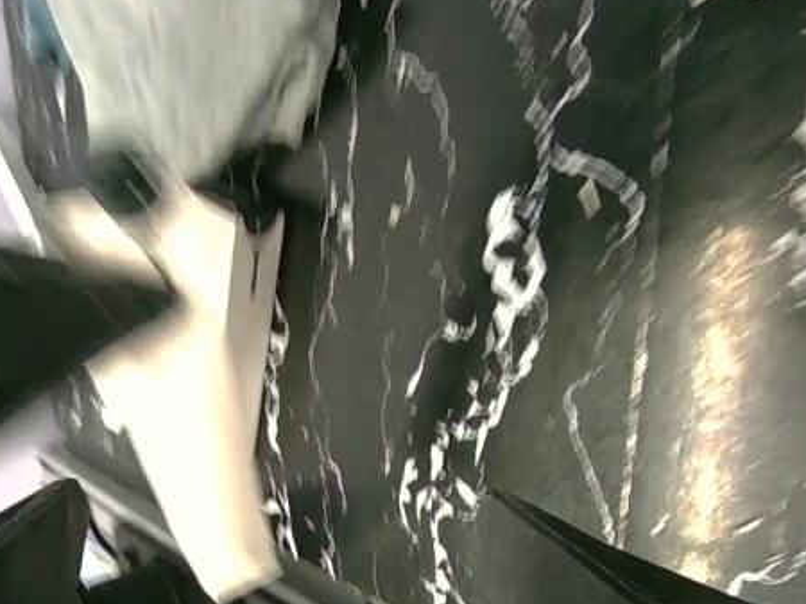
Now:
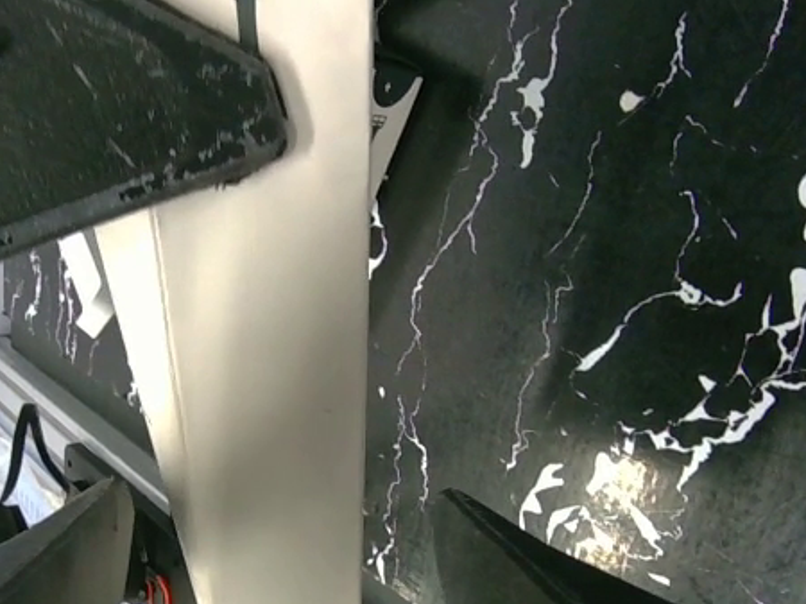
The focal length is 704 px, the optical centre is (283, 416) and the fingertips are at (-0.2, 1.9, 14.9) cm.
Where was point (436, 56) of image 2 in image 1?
[290, 194]
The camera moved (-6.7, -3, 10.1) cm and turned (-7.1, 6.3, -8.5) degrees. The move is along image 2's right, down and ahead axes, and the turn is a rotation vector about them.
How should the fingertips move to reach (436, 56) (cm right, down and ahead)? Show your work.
Match in image 1: (290, 194)
Lens distortion: small
With the camera's turn undone = (290, 194) rotated by (7.1, -6.3, 8.5) degrees = (252, 91)
Parallax in x = 252 - 436 = -184 px
Pixels from centre = 252 - 283 = -31 px
Depth = (focal length * move right - pixels from centre * move ahead) / parallax = (704 * (-6.7) - (-31) * 10.1) / (-184) = (-4716.8 - (-313.1)) / (-184) = -4403.7 / (-184) = 23.9 cm
Right of the camera ≈ 5.3 cm
Down from the camera ≈ -12.3 cm
From the fingertips = (right, down, depth) - fingertips = (5.3, -12.3, 23.9) - (-0.2, 1.9, 14.9) = (5.5, -14.2, 9.0) cm
Between the fingers? no
